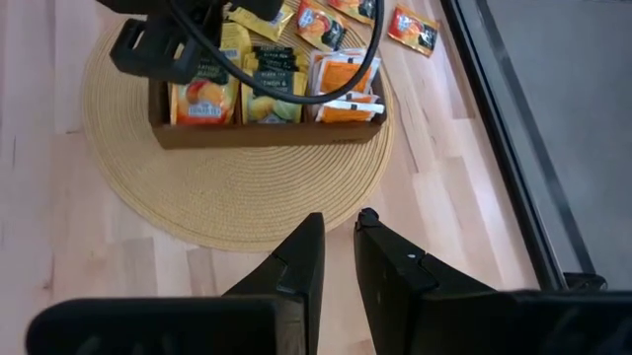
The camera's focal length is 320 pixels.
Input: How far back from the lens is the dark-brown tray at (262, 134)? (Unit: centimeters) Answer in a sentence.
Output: The estimated depth of the dark-brown tray at (262, 134) from the camera is 34.0 centimeters.
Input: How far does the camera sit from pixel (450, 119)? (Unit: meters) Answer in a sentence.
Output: Pixel (450, 119) has a depth from the camera of 0.454 meters.
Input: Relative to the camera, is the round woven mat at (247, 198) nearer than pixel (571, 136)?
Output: Yes.
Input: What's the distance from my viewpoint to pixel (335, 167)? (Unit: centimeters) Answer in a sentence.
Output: The z-distance from the camera to pixel (335, 167) is 39.0 centimeters.
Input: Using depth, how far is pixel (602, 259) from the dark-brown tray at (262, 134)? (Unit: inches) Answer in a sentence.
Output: In the real scene, pixel (602, 259) and the dark-brown tray at (262, 134) are separated by 75.3 inches, point to point.
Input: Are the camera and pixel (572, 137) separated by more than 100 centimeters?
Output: Yes.
